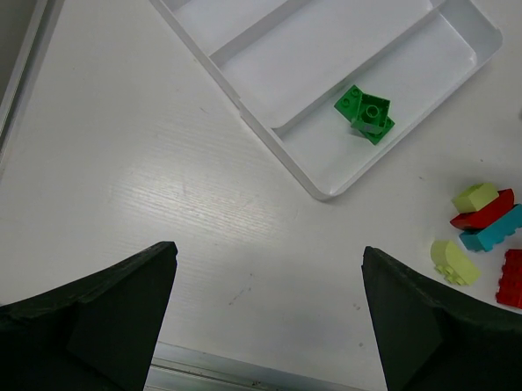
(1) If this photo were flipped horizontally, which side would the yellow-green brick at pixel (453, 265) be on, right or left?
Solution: left
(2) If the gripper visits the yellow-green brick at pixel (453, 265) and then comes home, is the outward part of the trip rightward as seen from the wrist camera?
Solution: yes
